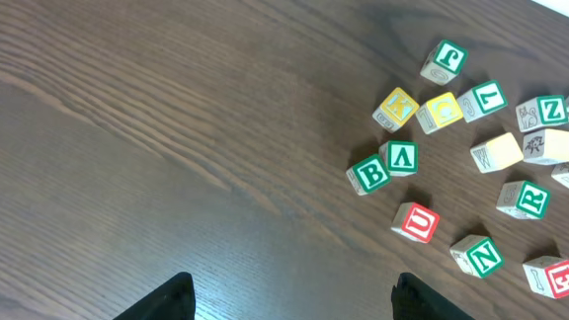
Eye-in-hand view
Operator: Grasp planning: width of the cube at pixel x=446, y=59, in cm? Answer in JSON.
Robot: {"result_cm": 3.4}
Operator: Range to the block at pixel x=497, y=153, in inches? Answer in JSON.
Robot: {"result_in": 12.5}
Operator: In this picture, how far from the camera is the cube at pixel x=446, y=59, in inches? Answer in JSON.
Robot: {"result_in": 12.9}
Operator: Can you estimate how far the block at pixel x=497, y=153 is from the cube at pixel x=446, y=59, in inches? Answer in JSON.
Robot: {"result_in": 4.3}
